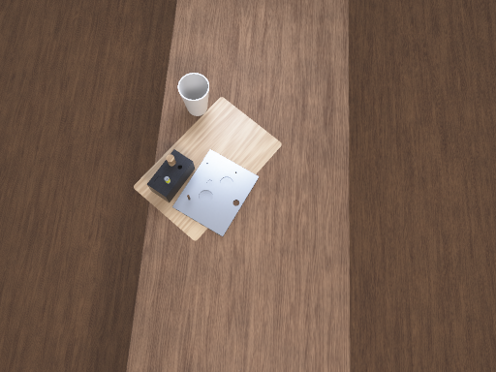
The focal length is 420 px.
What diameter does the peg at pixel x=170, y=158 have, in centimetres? About 2.0 cm
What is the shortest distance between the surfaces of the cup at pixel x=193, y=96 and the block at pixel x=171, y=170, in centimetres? About 12.4 cm
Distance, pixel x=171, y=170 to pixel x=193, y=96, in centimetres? About 24.0 cm
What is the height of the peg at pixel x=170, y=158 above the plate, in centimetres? About 3.1 cm
